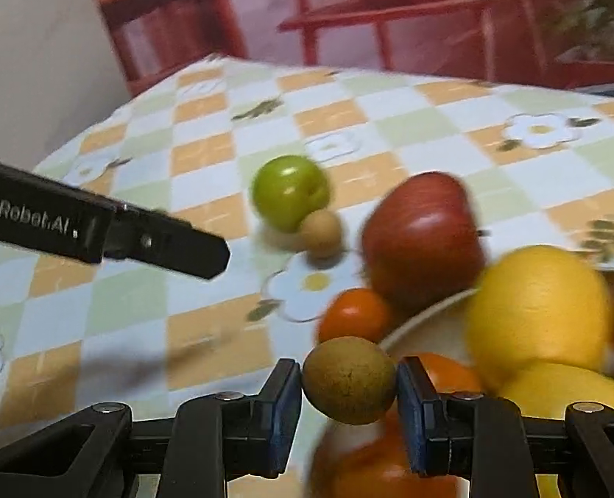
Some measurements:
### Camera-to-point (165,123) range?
approximately 0.527 meters

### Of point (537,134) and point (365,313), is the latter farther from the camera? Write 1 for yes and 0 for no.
0

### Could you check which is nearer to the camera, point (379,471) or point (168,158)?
point (379,471)

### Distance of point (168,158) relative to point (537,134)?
approximately 0.298 meters

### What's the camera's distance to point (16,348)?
approximately 0.307 meters

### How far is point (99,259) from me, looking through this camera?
approximately 0.156 meters

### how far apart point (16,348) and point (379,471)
approximately 0.252 meters

